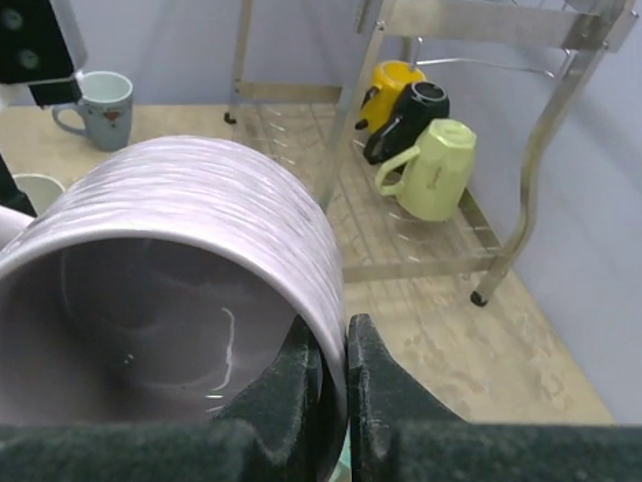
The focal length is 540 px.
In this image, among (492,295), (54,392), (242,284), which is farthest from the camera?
(492,295)

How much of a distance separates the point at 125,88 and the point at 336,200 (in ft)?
1.03

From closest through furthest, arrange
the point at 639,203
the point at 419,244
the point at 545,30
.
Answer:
the point at 545,30, the point at 639,203, the point at 419,244

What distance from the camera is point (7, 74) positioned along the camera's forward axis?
0.27 m

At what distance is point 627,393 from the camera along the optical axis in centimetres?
58.5

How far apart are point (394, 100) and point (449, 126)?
0.13 metres

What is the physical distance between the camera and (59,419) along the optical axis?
0.486ft

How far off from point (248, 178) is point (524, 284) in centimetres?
66.0

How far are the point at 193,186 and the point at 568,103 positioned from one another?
1.375 ft

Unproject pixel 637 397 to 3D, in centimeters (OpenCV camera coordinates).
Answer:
(35.2, 17.4, 57.4)

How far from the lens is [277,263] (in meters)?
0.11

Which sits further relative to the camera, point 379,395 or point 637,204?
point 637,204

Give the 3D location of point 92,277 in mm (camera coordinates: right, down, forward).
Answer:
(-71, 11, 168)

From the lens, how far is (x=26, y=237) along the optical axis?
11.0 centimetres

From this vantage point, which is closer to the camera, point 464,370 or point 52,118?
point 464,370

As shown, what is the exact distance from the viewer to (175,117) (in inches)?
32.77

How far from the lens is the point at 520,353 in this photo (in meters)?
0.64

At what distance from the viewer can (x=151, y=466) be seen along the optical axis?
3.3cm

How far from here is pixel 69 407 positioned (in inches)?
6.01

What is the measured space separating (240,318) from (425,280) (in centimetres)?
54.0

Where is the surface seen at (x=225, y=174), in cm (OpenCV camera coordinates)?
(-2.4, -1.7, 13.8)

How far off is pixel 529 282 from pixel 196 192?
2.224 feet

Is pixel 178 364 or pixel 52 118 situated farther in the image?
pixel 52 118
